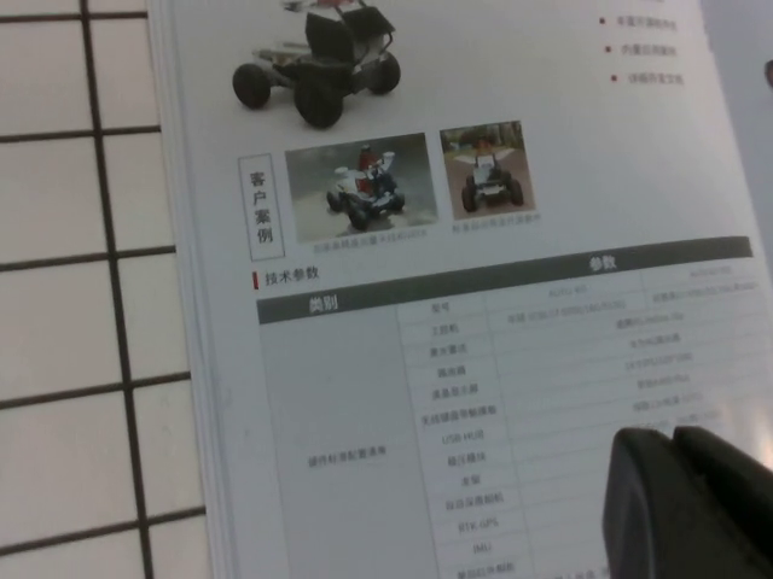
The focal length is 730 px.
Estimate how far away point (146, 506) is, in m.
0.235
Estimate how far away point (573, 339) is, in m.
0.266
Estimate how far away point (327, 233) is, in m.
0.258
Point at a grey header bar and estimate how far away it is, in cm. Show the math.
Pixel: (503, 276)
Edge pixels: (259, 311), (749, 243)
Size in pixels = √((749 - 259)² + (311 - 243)²) = 495 px
Actual size ≈ 19.1 cm
Depth = focal length · actual size / size in pixels = 730 · 19.1 / 495 = 28.2 cm
